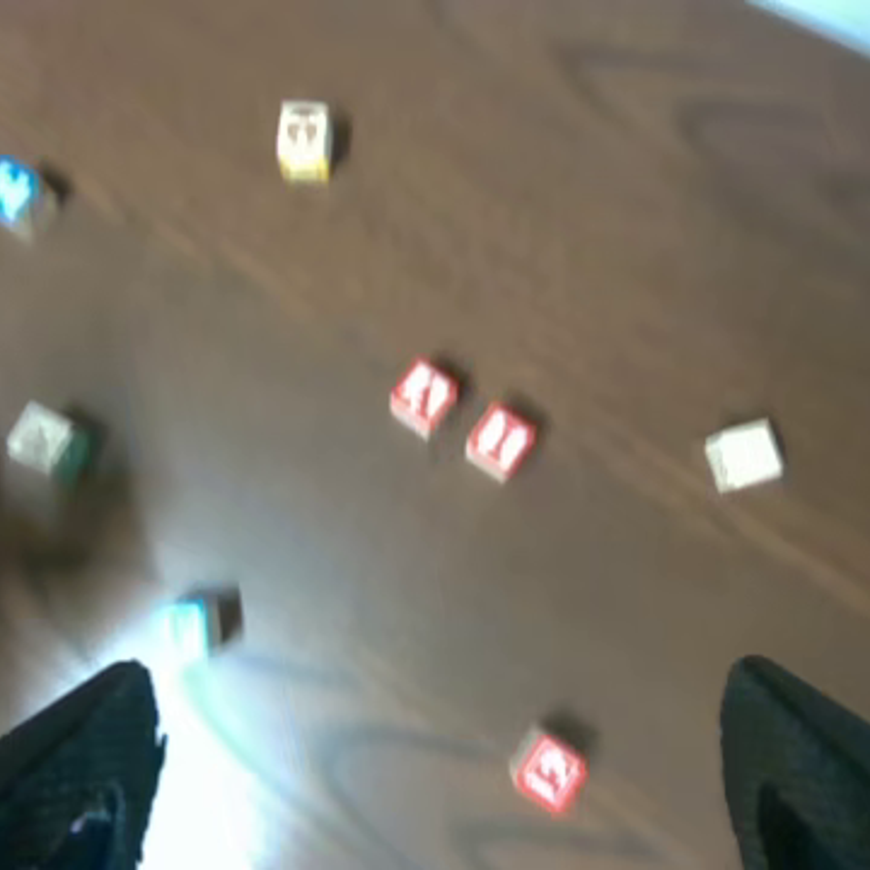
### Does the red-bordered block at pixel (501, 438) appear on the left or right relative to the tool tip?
right

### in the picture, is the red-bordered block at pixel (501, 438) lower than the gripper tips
no

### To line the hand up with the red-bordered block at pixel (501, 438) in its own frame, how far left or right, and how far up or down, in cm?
right by 4.0 centimeters, down by 12.4 centimeters

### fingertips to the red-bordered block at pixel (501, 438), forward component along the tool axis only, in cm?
34.5 centimeters

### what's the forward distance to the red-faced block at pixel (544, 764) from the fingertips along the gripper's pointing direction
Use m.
0.242 meters

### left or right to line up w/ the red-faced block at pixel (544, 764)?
right

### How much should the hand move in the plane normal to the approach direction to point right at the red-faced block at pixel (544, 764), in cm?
right by 6.2 centimeters, down by 27.2 centimeters

